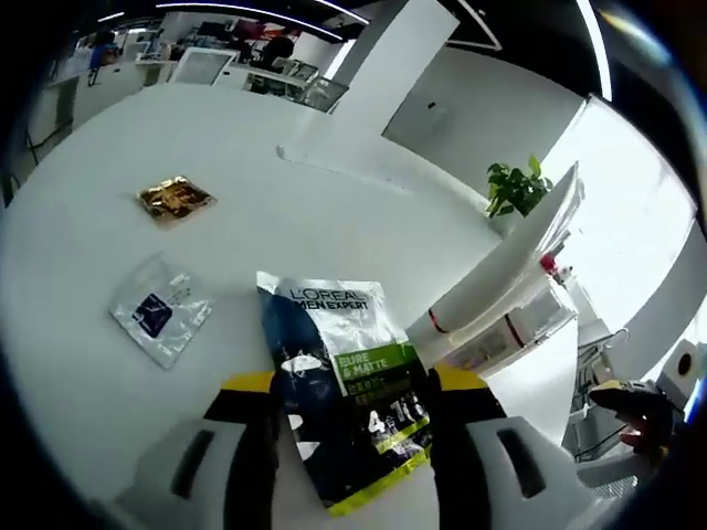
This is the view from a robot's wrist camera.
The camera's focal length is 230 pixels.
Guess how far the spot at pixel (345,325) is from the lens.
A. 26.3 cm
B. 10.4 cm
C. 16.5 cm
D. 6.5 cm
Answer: C
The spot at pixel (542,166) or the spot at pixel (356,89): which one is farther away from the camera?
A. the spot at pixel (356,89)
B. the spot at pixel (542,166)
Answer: A
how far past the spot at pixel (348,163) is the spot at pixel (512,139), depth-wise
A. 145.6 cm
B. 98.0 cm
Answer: A
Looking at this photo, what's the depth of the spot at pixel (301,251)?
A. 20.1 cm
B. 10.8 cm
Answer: A
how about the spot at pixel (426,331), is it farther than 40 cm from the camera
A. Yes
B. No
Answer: B
